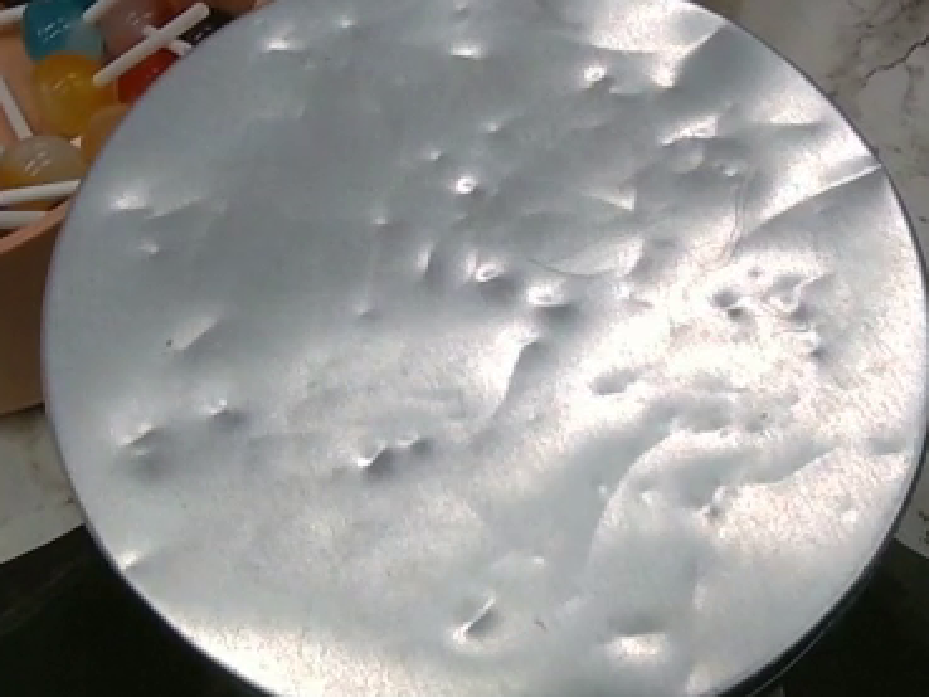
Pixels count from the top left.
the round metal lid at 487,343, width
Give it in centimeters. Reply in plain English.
The breadth of the round metal lid at 487,343 is about 8.3 centimeters.
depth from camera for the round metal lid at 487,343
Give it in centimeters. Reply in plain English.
The estimated depth of the round metal lid at 487,343 from the camera is 9.1 centimeters.
